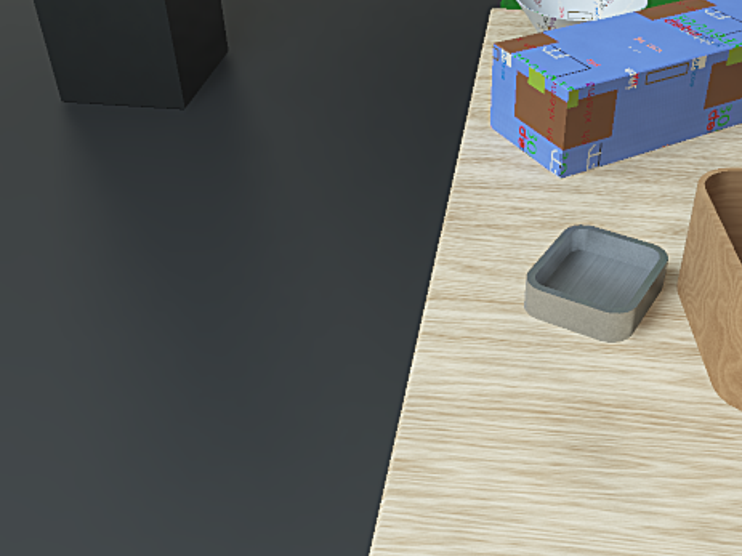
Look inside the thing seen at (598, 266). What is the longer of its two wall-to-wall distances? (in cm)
6.0 centimetres

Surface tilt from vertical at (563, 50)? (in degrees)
90°

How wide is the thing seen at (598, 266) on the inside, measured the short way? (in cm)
5.0 centimetres

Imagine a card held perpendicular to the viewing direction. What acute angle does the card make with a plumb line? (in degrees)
36°

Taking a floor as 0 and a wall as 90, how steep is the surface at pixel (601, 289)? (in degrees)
0°

